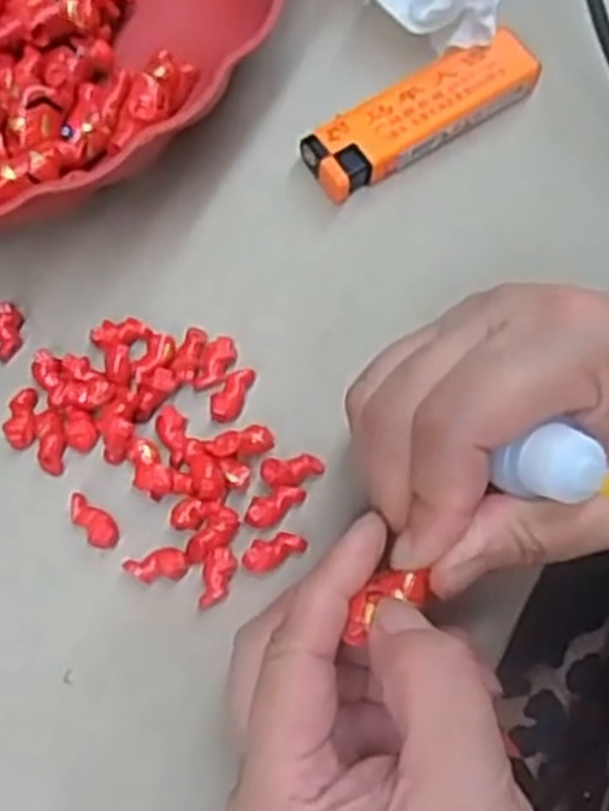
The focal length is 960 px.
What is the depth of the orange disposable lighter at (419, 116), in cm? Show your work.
Opposite edges: (312, 176), (530, 51)
Actual size ≈ 8.2 cm
Size in pixels = √((530 - 312)² + (176 - 51)²) = 251 px
Distance = focal length × actual size / size in pixels = 960 × 8.2 / 251 = 31.4 cm
